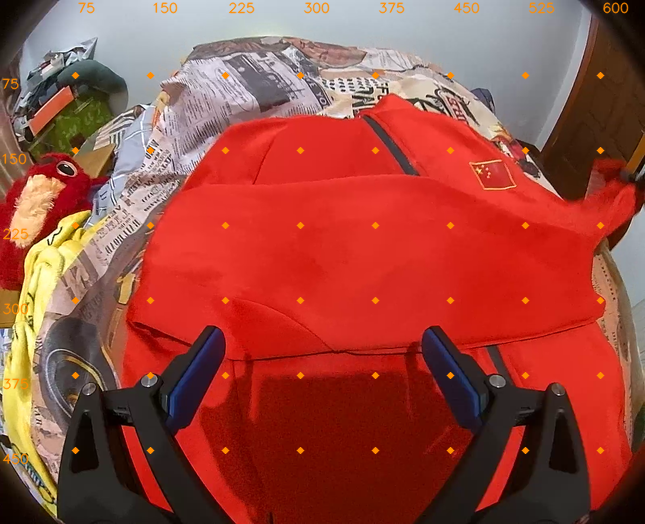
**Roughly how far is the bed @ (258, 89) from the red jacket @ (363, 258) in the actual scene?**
35.0 cm

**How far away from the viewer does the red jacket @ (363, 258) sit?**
17.6 cm

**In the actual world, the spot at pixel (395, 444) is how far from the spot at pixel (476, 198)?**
20.9 cm

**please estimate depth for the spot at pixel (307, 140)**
26.3 cm

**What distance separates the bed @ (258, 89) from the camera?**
33.0 cm

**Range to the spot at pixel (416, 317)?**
14.8 cm

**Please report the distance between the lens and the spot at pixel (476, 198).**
19.2 cm

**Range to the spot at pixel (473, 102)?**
40.1 cm

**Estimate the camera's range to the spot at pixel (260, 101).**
32.8 cm

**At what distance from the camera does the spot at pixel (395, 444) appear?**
10.8 cm

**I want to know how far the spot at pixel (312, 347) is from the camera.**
14.5 cm

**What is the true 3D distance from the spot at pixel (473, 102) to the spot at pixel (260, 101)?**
46.3 cm

